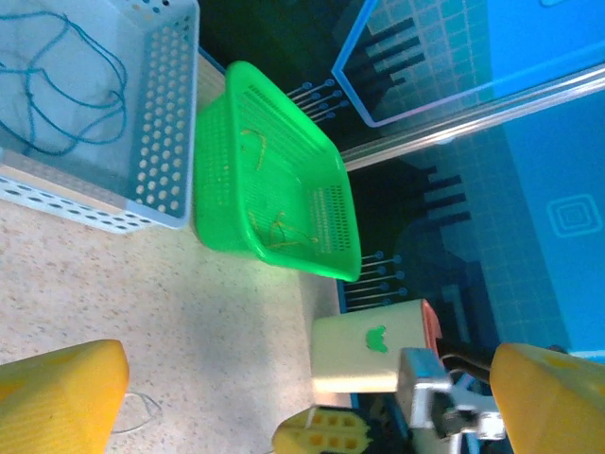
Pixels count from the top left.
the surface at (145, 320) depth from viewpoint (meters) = 0.359
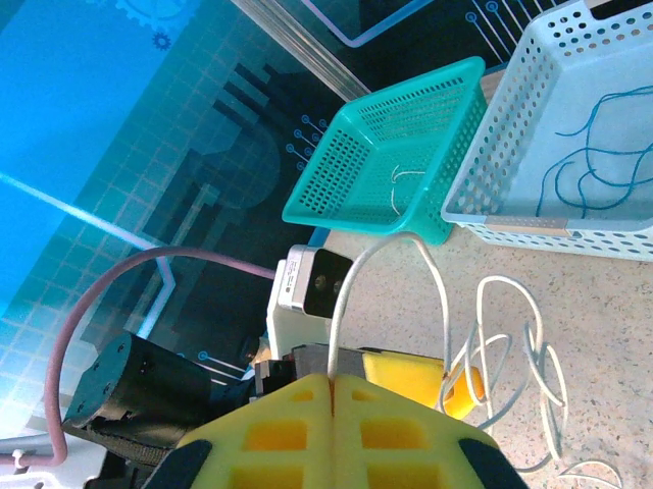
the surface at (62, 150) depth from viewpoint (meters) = 0.621
